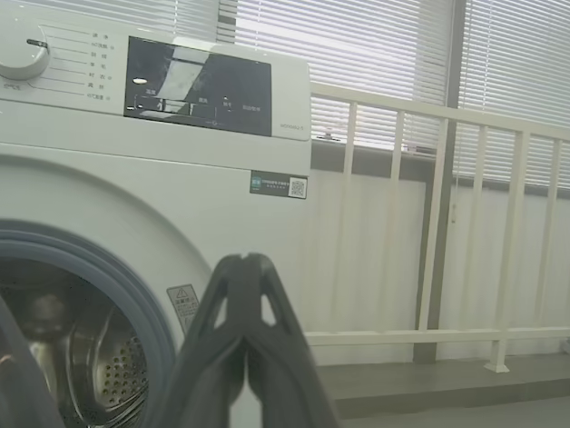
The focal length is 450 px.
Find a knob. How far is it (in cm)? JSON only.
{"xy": [14, 40], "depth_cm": 37.0}
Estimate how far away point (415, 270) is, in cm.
168.3
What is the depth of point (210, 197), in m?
0.443
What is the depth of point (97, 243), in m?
0.429
